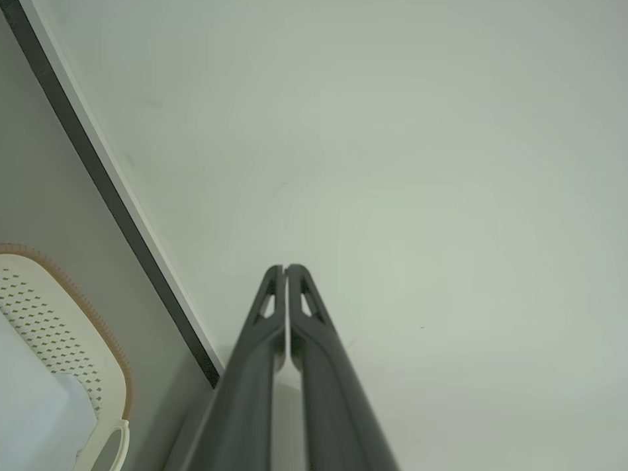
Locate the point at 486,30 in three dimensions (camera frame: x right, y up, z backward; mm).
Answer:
(251, 301, -501)

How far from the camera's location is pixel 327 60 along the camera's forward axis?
20.57 inches

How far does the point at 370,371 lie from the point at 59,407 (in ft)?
2.23

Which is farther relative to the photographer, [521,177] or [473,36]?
[521,177]

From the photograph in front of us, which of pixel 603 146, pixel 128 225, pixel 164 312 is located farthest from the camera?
pixel 164 312

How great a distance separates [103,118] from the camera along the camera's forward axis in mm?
570

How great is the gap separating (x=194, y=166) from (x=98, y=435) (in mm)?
465

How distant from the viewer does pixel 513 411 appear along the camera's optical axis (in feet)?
2.89

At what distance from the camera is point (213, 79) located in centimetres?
53.7

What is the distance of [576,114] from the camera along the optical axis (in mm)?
550

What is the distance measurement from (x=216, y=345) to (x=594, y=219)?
86.5 cm

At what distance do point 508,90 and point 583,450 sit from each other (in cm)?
104.9

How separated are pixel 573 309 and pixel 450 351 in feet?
0.87

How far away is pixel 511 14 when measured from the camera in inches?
19.32

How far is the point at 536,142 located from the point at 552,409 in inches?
28.68

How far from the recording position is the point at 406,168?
0.60 meters

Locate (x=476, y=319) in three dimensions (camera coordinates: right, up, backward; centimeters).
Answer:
(36.2, -18.9, -74.9)

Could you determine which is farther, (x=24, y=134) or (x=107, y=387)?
(x=24, y=134)

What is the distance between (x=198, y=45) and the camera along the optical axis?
51.4 cm

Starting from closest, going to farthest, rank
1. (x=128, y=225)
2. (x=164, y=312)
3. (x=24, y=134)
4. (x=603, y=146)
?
(x=24, y=134)
(x=603, y=146)
(x=128, y=225)
(x=164, y=312)

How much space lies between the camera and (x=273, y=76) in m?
0.53

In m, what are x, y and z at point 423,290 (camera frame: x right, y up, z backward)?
(0.235, -0.120, -0.721)

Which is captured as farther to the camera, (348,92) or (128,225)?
(128,225)
